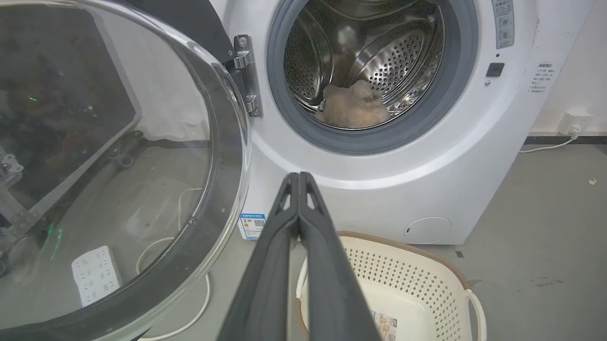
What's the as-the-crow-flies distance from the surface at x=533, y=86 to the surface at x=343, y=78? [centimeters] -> 49.6
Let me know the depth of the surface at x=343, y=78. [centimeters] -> 76.1
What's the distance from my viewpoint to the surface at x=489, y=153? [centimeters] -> 43.9
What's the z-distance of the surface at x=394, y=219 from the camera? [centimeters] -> 57.1
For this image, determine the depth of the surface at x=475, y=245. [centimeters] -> 64.8
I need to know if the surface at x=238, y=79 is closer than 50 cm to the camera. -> Yes.
